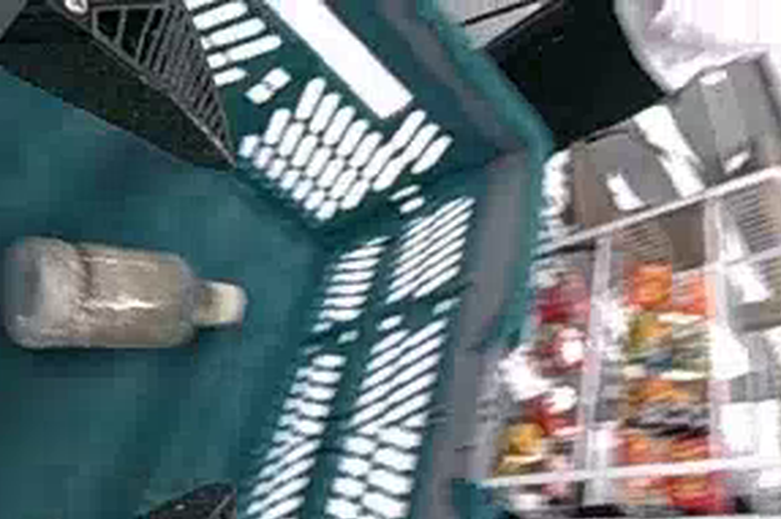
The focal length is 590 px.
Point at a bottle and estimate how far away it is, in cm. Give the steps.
Pixel: (93, 294)
Endpoints: (125, 248), (125, 346)
Size in pixels = 346 - 248 = 98 px
Physical size ~ 6.2 cm
Depth = focal length * physical size / size in pixels = 590 * 6.2 / 98 = 37.3 cm
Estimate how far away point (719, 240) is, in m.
1.363
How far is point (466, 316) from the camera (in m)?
0.368
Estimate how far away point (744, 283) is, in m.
1.416
